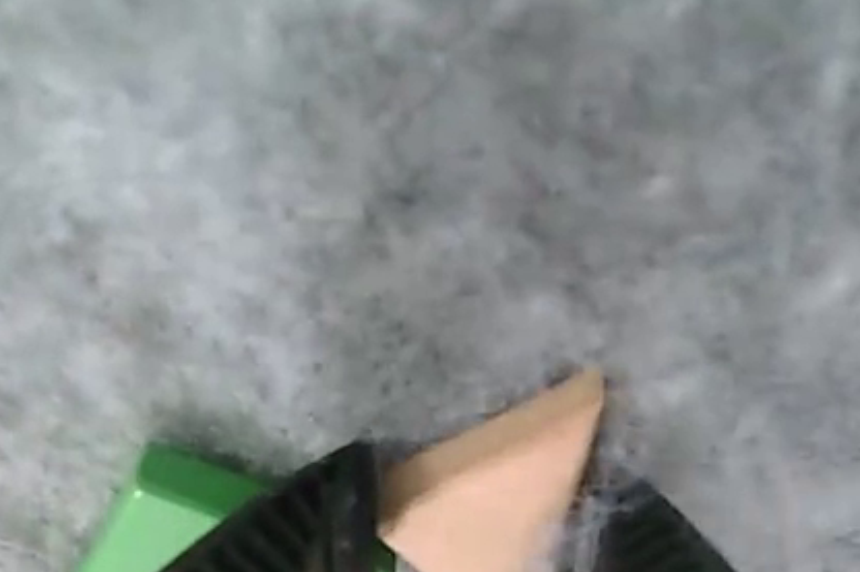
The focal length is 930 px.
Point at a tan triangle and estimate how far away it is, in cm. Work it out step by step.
Position in the image: (476, 506)
Endpoints: (398, 464), (564, 515)
Size in the image = √((564 - 398)² + (515 - 464)²) = 174 px
Physical size ≈ 2.1 cm
Distance from the camera = focal length · physical size / size in the image = 930 · 2.1 / 174 = 11.2 cm
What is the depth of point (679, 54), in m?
0.079
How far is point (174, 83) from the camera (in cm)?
8.3
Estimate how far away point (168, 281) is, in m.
0.096
